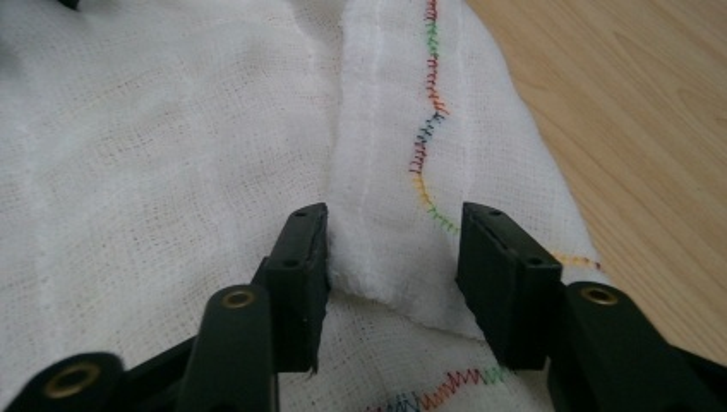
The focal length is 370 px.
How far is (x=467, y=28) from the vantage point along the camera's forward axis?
0.15 meters

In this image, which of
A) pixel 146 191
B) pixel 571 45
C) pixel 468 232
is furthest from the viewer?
pixel 571 45

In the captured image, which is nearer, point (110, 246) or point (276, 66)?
point (110, 246)

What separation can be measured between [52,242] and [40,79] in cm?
5.8

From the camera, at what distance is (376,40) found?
0.13m

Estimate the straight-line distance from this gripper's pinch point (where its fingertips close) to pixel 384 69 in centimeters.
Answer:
5.5

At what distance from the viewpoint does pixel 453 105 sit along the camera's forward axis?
0.13m

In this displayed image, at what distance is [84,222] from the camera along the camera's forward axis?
106mm

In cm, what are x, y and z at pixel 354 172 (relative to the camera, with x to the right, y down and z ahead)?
(-0.2, -0.9, 10.4)

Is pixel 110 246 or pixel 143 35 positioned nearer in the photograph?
pixel 110 246

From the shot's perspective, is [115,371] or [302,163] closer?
[115,371]

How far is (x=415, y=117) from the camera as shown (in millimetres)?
120

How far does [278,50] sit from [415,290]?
101 millimetres

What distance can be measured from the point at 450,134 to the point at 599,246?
67 millimetres

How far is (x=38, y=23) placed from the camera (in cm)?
12.7

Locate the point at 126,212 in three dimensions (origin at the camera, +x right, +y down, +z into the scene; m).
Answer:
(-0.069, 0.002, 0.108)

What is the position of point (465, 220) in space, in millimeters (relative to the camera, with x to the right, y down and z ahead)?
(25, 4, 92)

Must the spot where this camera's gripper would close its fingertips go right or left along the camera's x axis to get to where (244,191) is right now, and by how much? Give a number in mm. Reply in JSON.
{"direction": "left", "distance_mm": 46}

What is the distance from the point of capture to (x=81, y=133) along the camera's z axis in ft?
0.39

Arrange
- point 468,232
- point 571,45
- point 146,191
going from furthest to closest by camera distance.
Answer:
point 571,45 > point 146,191 > point 468,232

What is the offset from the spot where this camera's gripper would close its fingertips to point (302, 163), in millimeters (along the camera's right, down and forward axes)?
(-29, -21, 13)

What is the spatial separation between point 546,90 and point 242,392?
0.16 metres

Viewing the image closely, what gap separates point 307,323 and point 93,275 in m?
0.07

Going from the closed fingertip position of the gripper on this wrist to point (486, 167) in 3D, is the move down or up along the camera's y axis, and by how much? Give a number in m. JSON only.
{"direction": "up", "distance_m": 0.018}

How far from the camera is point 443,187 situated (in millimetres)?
109

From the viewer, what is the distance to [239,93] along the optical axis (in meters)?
0.13

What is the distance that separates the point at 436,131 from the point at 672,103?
0.13 metres
